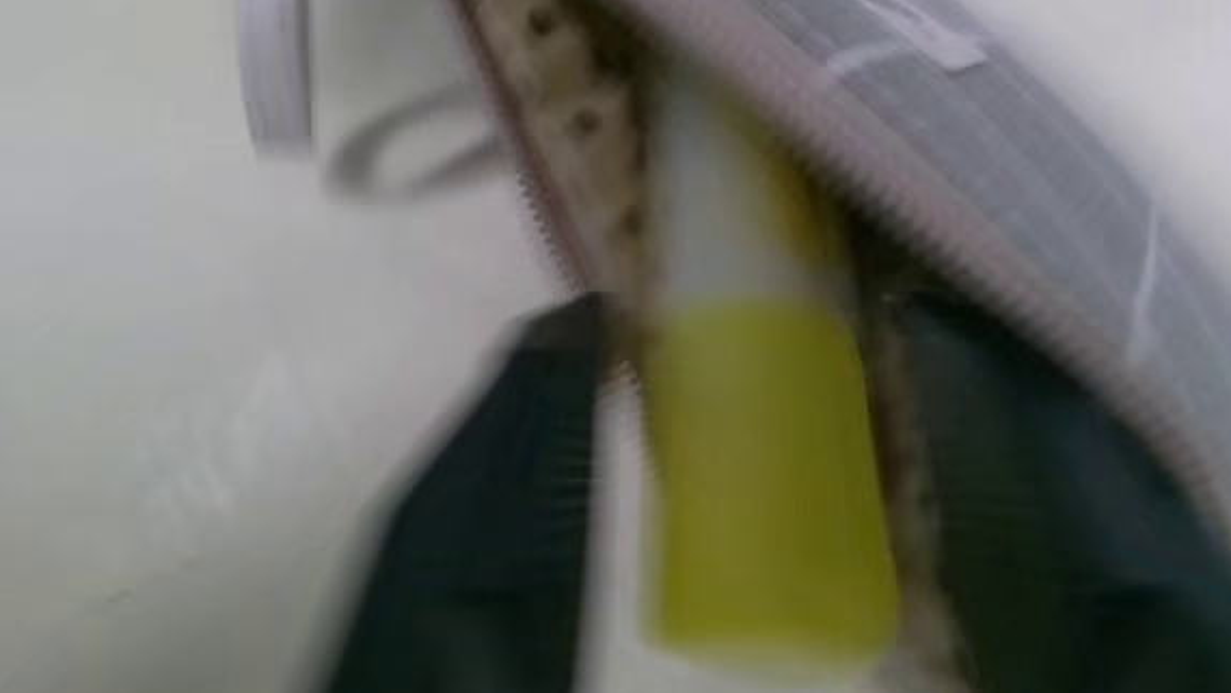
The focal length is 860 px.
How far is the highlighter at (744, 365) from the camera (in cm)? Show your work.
Actual size: about 2.4 cm
Opposite edges: (642, 371), (862, 360)
Size in the image = sqrt((862 - 642)^2 + (371 - 360)^2) = 220 px
Depth = focal length * actual size / size in the image = 860 * 2.4 / 220 = 9.4 cm
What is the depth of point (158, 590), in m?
0.134
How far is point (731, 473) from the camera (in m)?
0.087
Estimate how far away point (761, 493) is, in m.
0.086
